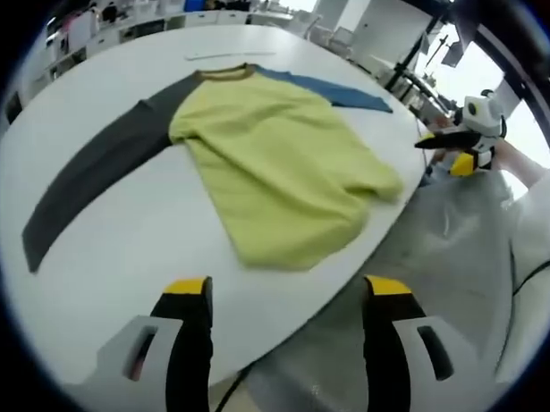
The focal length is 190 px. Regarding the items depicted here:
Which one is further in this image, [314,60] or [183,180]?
[314,60]

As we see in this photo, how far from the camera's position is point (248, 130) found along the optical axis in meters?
0.24

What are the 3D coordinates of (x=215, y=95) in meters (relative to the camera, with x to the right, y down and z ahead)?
(-0.104, -0.189, 0.275)

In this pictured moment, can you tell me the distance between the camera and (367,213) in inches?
9.02

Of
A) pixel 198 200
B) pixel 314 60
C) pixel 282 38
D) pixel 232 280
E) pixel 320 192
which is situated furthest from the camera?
pixel 282 38

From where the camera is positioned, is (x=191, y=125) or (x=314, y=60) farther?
(x=314, y=60)

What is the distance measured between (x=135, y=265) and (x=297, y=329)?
6.40 inches

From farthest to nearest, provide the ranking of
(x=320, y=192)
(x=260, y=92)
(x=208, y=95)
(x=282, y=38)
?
(x=282, y=38) → (x=260, y=92) → (x=208, y=95) → (x=320, y=192)

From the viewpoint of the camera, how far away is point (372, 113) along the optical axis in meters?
0.41

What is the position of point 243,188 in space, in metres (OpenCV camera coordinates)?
(-0.034, -0.019, 0.203)

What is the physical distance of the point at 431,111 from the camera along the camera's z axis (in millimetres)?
1360

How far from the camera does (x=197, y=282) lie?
0.09 meters

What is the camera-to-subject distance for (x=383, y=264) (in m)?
0.22

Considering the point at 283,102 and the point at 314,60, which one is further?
the point at 314,60

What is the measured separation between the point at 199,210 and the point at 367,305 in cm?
16.7

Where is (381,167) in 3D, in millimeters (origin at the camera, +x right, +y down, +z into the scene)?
(164, -59, 256)

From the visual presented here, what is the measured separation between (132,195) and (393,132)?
0.54 m

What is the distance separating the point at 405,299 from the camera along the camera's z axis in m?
0.07

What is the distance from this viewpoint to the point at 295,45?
0.62 metres

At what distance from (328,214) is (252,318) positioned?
0.422 feet

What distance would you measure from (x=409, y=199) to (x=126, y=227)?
1.362 feet

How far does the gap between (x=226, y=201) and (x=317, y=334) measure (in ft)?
0.54

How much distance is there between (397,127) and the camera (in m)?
0.42
